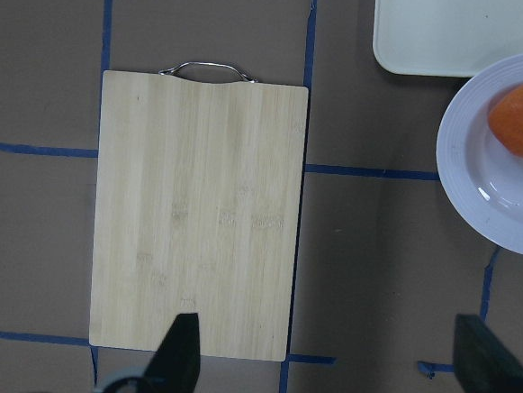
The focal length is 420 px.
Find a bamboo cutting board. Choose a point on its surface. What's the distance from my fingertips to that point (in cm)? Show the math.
Where the fingertips would meet: pixel (322, 328), depth ≈ 16.0 cm
Bamboo cutting board: pixel (197, 222), depth ≈ 50.3 cm
Ahead = object depth − fingertip depth = 50.3 − 16.0 = 34.3 cm
Right of the fingertips ≈ -12.4 cm
Down from the fingertips ≈ -0.5 cm
Straight-line distance = √(ahead² + right² + down²) = √(34.3² + (-12.4)² + (-0.5)²) = 36.5 cm
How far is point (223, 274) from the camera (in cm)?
50.7
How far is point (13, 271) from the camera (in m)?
0.518
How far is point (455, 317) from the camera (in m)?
0.515
